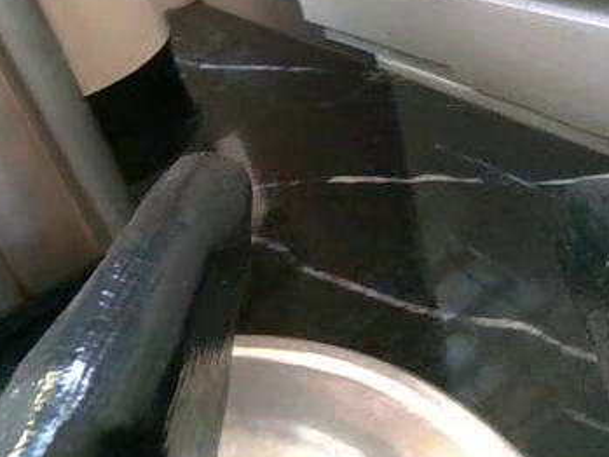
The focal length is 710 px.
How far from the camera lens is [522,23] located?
13.38 inches

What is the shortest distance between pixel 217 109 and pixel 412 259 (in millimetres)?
188

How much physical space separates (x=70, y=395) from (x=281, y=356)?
0.118 meters

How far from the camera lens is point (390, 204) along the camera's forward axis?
0.962 ft

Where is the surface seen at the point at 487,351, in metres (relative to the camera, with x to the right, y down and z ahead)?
(0.057, 0.038, 0.222)

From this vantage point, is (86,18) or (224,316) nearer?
(224,316)

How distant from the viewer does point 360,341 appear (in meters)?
0.238

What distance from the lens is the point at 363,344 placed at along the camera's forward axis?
236 millimetres

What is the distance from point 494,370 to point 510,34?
0.669ft

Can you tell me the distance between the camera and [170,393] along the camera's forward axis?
6.2 centimetres

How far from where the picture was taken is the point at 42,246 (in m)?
0.284

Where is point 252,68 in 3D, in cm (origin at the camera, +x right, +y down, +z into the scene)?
(-3.4, -10.2, 43.3)

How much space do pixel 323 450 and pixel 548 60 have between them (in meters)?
0.242

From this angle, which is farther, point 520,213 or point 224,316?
point 520,213

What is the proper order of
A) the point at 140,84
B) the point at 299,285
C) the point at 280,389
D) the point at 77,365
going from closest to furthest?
the point at 77,365
the point at 280,389
the point at 299,285
the point at 140,84

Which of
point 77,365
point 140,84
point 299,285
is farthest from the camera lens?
point 140,84

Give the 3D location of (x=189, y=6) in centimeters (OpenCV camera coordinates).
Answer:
(-9.5, -18.2, 55.0)

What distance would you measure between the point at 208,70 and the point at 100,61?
3.65 inches

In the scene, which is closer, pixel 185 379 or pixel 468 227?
pixel 185 379

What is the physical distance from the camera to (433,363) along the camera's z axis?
0.730ft

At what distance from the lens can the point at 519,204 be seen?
0.274 metres

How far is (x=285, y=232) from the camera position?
29.6 cm

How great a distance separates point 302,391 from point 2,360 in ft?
0.521
